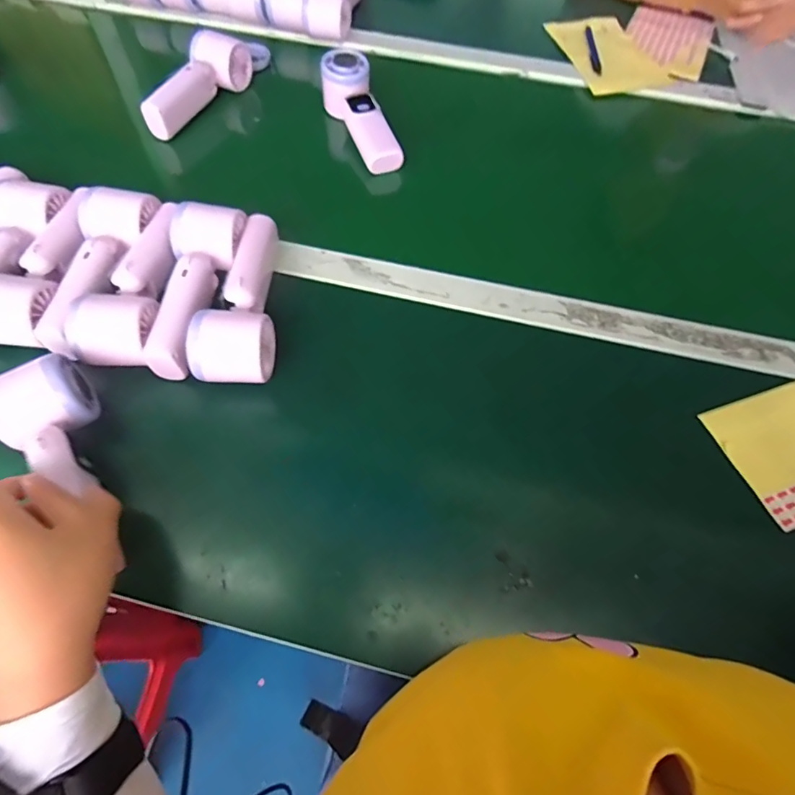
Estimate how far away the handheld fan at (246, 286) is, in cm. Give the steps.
Edge pixels: (254, 214), (251, 384)
Actual span parallel to the image plane ≈ 14.3 cm
Span in pixels = sqrt((254 - 251)^2 + (384 - 214)^2) = 170 px
Focal length ≈ 480 px
Depth = focal length * actual span / span in pixels = 480 * 14.3 / 170 = 40.4 cm
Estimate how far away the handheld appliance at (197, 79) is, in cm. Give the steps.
Edge pixels: (236, 38), (158, 139)
Actual span parallel to the image plane ≈ 15.4 cm
Span in pixels = sqrt((236 - 158)^2 + (139 - 38)^2) = 128 px
Depth = focal length * actual span / span in pixels = 480 * 15.4 / 128 = 57.8 cm
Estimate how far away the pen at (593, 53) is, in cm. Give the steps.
Edge pixels: (586, 26), (598, 75)
Actual span parallel to the image plane ≈ 7.2 cm
Span in pixels = sqrt((598 - 586)^2 + (75 - 26)^2) = 50 px
Depth = focal length * actual span / span in pixels = 480 * 7.2 / 50 = 69.1 cm
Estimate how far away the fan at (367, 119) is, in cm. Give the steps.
Edge pixels: (332, 49), (381, 174)
Actual span parallel to the image plane ≈ 15.9 cm
Span in pixels = sqrt((381 - 332)^2 + (174 - 49)^2) = 134 px
Depth = focal length * actual span / span in pixels = 480 * 15.9 / 134 = 57.0 cm
